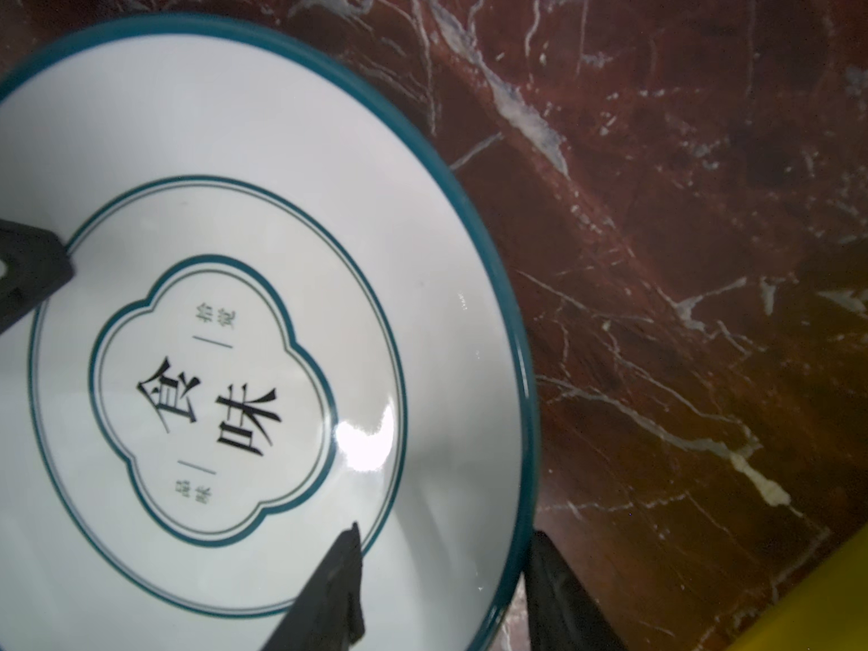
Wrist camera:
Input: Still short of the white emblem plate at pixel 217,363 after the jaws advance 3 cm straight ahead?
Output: yes
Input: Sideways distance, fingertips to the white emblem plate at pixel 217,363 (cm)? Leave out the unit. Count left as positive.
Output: 7
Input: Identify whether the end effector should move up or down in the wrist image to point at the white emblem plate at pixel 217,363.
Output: up
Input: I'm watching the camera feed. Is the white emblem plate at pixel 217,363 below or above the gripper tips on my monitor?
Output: above
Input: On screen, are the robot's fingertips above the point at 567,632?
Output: yes
